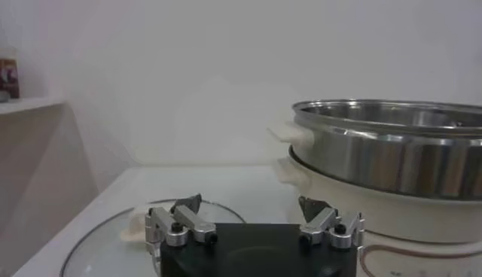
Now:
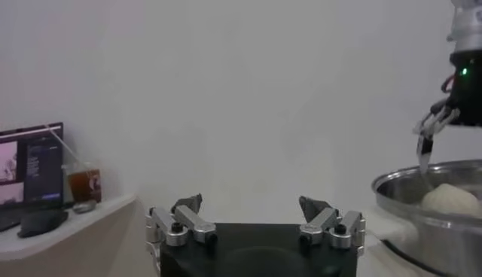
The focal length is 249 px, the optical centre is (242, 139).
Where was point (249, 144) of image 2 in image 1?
[192, 62]
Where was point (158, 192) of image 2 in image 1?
[89, 98]
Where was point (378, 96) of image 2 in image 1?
[326, 35]
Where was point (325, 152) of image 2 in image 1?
[267, 83]
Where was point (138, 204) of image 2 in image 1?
[67, 110]
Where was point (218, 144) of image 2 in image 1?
[159, 55]
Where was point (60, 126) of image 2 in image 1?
out of view
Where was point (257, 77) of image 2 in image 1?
out of view
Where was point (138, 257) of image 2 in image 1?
[65, 162]
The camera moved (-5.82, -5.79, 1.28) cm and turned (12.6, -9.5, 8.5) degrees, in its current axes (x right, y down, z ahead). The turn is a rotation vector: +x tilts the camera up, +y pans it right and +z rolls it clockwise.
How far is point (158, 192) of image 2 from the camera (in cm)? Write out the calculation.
Match in image 1: (89, 98)
Lens distortion: small
With the camera's turn undone = (89, 98) rotated by (-12.6, 9.5, -8.5) degrees = (141, 172)
Parallax in y = 172 - 192 = -20 px
Pixels from centre = 172 - 139 = 33 px
Depth = (focal length * move down - pixels from centre * move ahead) / parallax = (249 * (-5.79) - 33 * 1.28) / (-20) = (-1441.71 - 42.24) / (-20) = -1483.95 / (-20) = 74.2 cm
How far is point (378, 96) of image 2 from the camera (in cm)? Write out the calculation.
Match in image 1: (326, 35)
Lens distortion: small
With the camera's turn undone = (326, 35) rotated by (-12.6, 9.5, -8.5) degrees = (354, 76)
Parallax in x = 354 - 378 = -24 px
Pixels from centre = 354 - 242 = 112 px
Depth = (focal length * move right - pixels from centre * move ahead) / parallax = (249 * (-5.82) - 112 * 1.28) / (-24) = (-1449.18 - 143.36) / (-24) = -1592.54 / (-24) = 66.4 cm
